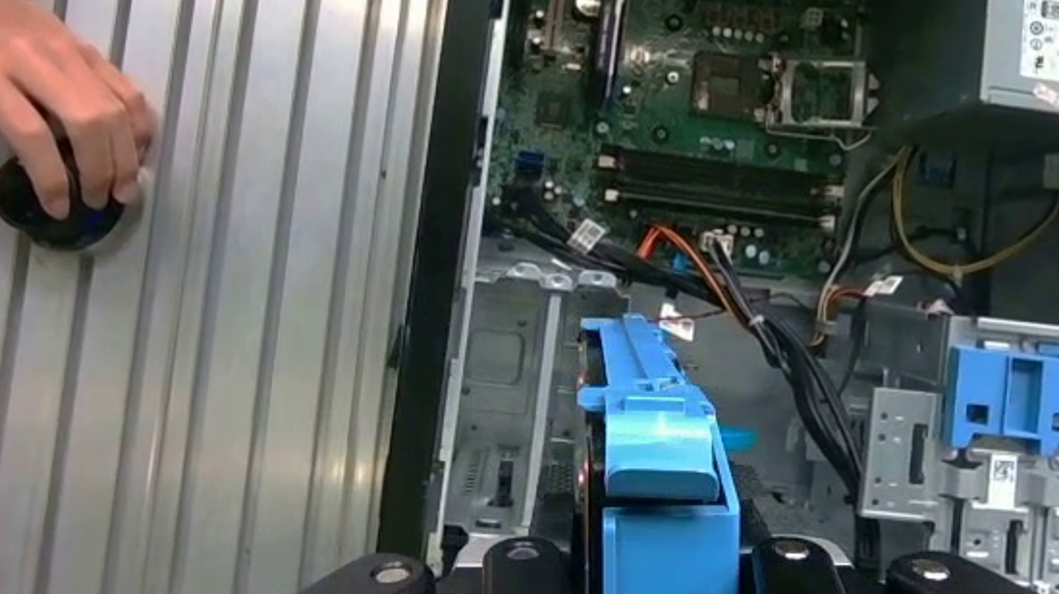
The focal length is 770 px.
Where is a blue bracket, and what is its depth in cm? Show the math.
Position in the image: (1050, 400)
Opposite edges: (1031, 445), (1037, 347)
Size in pixels = sqrt((1037 - 1031)**2 + (445 - 347)**2) = 98 px
Real size ~ 4.5 cm
Distance from the camera = focal length * real size / size in pixels = 770 * 4.5 / 98 = 35.4 cm
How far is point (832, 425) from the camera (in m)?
0.400
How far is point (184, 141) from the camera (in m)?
0.494
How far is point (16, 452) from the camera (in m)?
0.474
